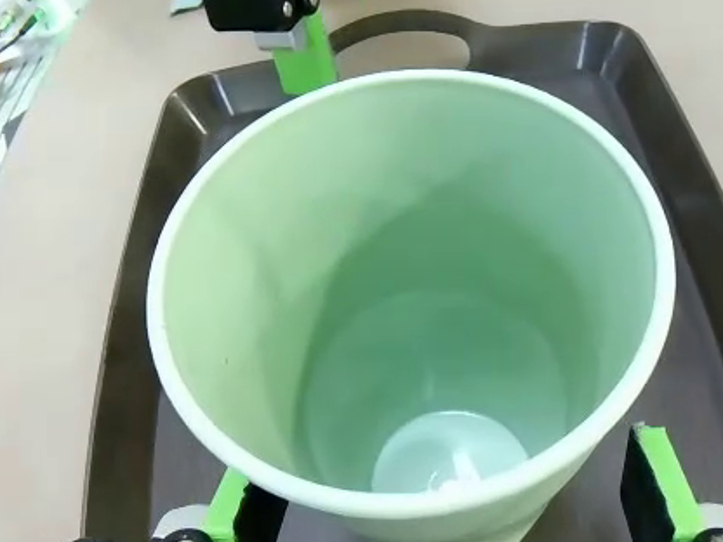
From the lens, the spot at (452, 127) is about 13 centimeters away.
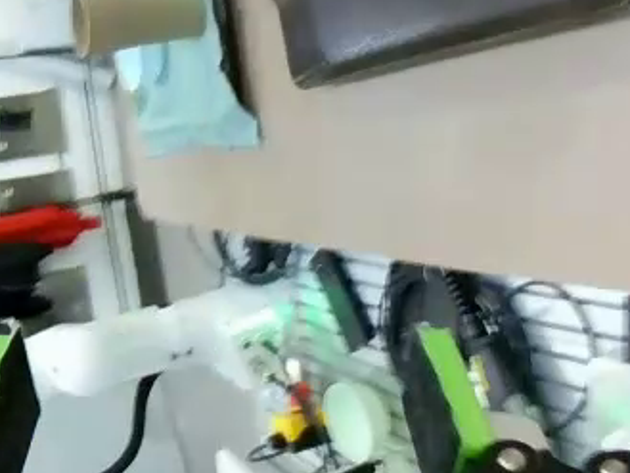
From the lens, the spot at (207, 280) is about 340 centimeters away.
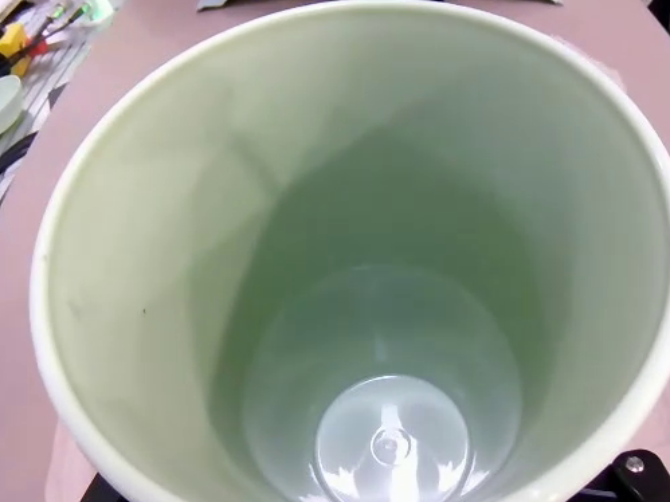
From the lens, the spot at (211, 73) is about 11 centimeters away.
